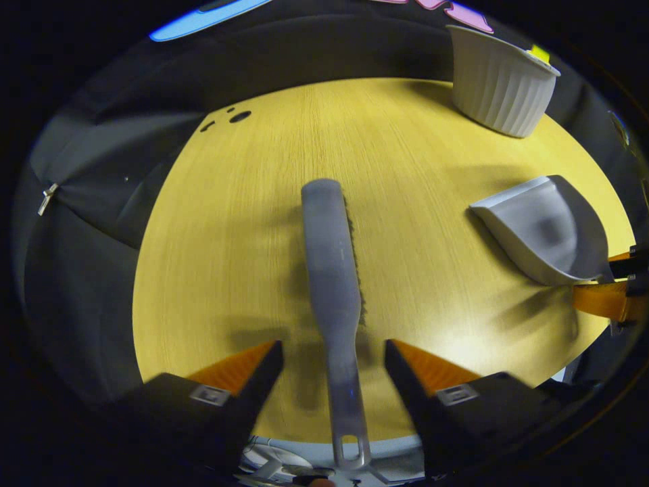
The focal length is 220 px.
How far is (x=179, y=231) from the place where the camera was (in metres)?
0.248

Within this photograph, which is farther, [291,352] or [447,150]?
[447,150]

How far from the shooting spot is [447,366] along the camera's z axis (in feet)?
0.281

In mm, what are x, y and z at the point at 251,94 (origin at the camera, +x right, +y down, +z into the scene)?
(-185, -421, 393)

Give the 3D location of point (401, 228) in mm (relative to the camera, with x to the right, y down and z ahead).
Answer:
(71, -16, 192)

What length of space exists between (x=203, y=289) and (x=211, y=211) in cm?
11.3

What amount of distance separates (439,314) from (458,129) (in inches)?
11.88

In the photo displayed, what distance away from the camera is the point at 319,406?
5.35 inches

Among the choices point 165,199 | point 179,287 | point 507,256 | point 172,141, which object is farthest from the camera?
point 172,141

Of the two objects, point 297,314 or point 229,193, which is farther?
point 229,193

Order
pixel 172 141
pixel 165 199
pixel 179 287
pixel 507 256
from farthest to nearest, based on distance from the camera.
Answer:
pixel 172 141, pixel 165 199, pixel 179 287, pixel 507 256

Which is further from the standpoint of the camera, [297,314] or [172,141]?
[172,141]

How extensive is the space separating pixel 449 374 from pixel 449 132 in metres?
0.332

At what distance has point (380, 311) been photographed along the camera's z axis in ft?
0.542

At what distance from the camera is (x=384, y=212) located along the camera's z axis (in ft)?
0.665

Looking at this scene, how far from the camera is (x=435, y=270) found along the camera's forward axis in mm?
169

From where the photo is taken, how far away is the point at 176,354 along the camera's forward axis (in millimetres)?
177

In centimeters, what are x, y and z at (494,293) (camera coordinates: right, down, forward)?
(15.4, 5.1, 14.7)

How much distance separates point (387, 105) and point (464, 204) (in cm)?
24.5

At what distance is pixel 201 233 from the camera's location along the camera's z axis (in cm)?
23.7

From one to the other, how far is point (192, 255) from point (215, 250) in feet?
0.128

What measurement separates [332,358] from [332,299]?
0.042 meters

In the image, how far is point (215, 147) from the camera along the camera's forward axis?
321mm
